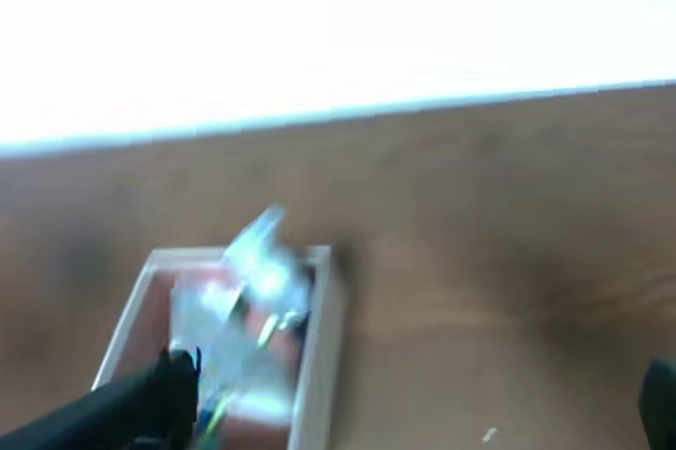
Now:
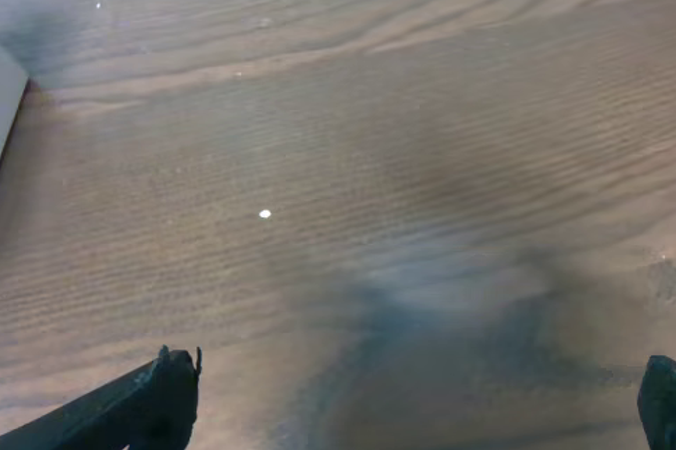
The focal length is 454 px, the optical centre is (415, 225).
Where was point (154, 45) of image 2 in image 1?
[416, 287]
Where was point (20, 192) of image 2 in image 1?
[352, 385]
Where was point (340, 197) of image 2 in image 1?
[531, 436]
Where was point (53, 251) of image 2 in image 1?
[374, 432]
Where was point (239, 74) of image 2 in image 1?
[469, 325]
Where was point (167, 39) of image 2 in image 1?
[425, 284]
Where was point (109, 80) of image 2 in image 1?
[392, 310]
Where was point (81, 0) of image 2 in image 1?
[369, 237]
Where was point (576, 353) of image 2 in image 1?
out of view
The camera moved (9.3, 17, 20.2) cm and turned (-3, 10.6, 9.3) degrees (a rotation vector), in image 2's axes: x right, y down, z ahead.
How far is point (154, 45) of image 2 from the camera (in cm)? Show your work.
Same point in image 1: (416, 287)
Lens distortion: small
Without the rotation = (416, 287) rotated by (3, -10.6, -9.3) degrees = (340, 270)
Shift in y = 270 - 45 = 225 px
Pixels from centre = 270 - 225 = 45 px
Depth = (focal length * move down - pixels from centre * move ahead) / shift = (454 * 17 - 45 * 20.2) / 225 = (7718 - 909) / 225 = 6809 / 225 = 30.3 cm
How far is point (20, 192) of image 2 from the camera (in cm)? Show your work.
Same point in image 1: (352, 385)
Lens distortion: small
Without the rotation = (352, 385) rotated by (3, -10.6, -9.3) degrees = (291, 379)
Shift in x = 291 - 20 = 271 px
Pixels from centre = 291 - 415 = -124 px
Depth = (focal length * move right - pixels from centre * move ahead) / shift = (454 * 9.3 - (-124) * 20.2) / 271 = (4222.2 - (-2504.8)) / 271 = 6727 / 271 = 24.8 cm
